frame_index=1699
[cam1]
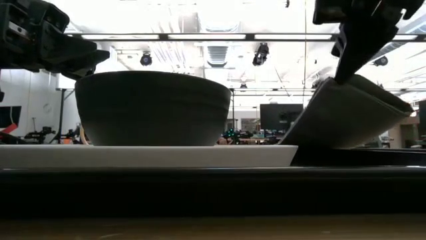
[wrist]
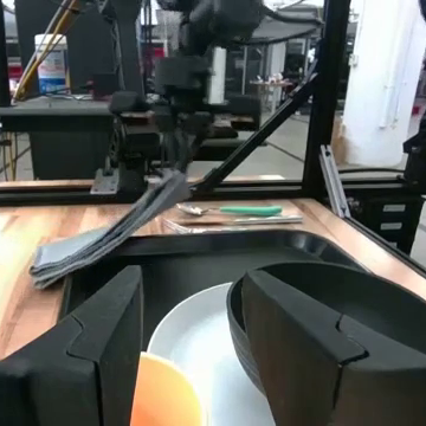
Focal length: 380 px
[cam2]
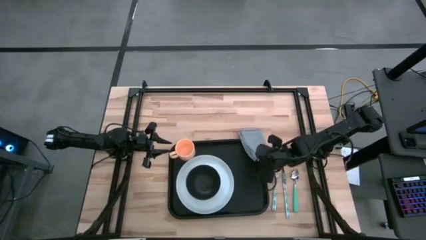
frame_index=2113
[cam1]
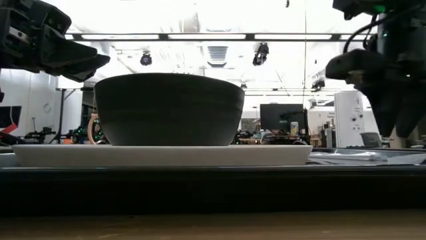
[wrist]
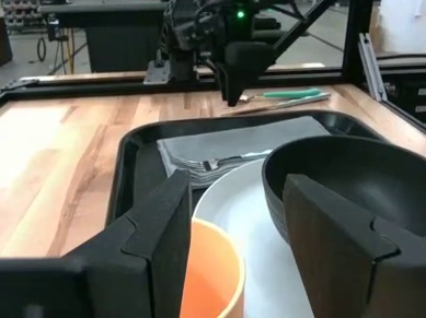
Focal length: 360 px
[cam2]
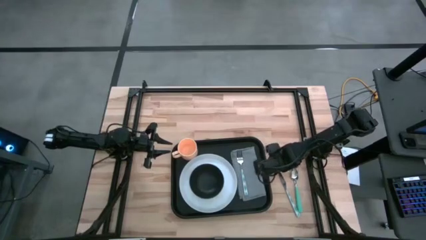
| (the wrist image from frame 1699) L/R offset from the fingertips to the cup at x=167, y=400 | left: 0.2in |
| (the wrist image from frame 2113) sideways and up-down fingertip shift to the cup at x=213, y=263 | left: 0.2in and down: 3.9in |
